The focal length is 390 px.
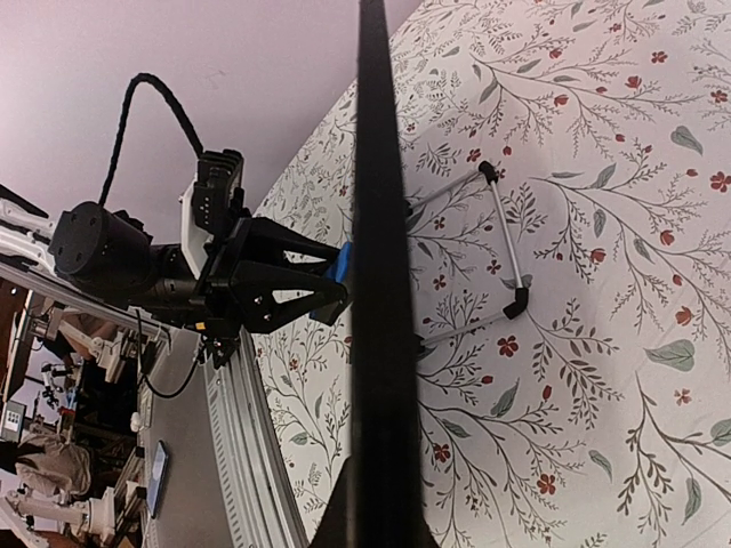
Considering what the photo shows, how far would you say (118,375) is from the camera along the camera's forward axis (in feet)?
4.269

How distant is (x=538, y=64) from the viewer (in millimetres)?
345

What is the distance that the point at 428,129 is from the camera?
440mm

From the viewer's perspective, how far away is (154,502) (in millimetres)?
613

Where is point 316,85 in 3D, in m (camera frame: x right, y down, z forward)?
(-0.097, -0.360, 0.686)

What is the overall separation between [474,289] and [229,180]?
0.676ft

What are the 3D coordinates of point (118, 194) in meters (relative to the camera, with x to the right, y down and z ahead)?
(-0.495, -0.155, 0.656)

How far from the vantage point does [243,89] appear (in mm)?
642

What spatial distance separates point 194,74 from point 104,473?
311.5cm

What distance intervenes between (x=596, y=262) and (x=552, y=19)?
310 millimetres

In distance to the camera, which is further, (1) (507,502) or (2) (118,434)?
(2) (118,434)

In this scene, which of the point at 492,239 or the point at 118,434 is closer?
the point at 492,239

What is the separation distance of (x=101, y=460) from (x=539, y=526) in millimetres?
3654

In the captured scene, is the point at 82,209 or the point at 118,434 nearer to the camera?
the point at 82,209

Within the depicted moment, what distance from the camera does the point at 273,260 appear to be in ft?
1.000

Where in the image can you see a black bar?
(375, 251)

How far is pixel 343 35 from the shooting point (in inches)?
25.41

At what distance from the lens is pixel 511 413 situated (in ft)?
0.813
